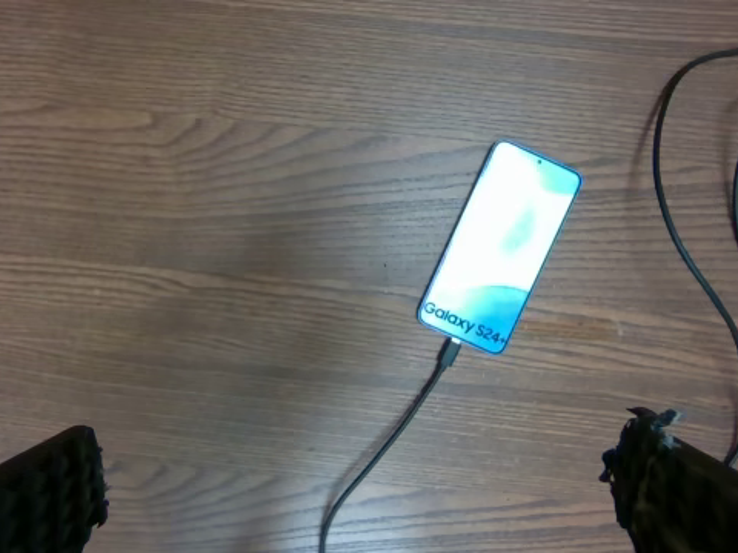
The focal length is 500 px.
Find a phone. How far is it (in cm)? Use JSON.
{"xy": [525, 189], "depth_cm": 38.9}
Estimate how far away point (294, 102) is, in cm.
39.4
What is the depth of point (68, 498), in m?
0.082
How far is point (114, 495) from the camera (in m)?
0.411
